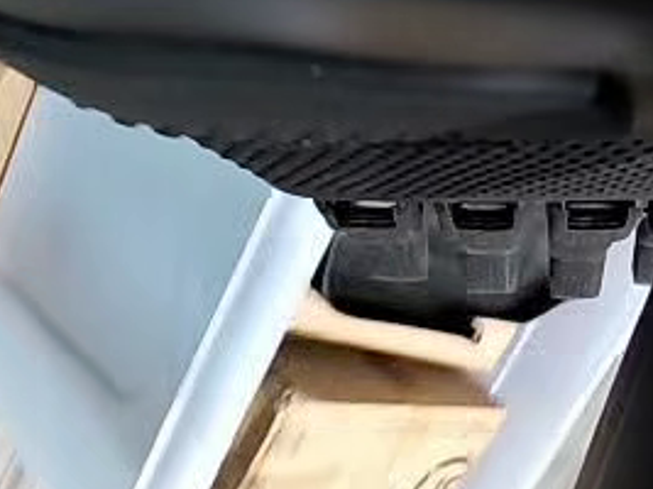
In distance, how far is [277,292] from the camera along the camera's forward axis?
37.0 cm

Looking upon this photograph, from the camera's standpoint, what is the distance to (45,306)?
0.528 m

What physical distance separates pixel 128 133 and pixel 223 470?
0.697ft

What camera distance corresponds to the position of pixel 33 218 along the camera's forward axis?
0.563 metres

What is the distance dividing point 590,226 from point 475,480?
24.55 inches

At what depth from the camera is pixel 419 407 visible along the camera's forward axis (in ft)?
1.844

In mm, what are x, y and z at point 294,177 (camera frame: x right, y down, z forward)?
(-3, -8, 101)

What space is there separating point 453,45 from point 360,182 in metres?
0.044

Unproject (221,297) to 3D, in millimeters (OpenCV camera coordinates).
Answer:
(-50, 28, 402)

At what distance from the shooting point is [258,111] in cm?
7.2

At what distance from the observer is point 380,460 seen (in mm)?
566

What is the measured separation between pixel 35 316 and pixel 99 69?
0.492 meters

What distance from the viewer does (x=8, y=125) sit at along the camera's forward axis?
596 millimetres

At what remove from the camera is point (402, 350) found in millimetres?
575

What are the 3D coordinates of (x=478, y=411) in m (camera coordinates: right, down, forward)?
(0.125, 0.142, 0.618)

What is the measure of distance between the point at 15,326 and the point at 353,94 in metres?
0.525

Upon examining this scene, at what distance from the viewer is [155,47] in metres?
0.067
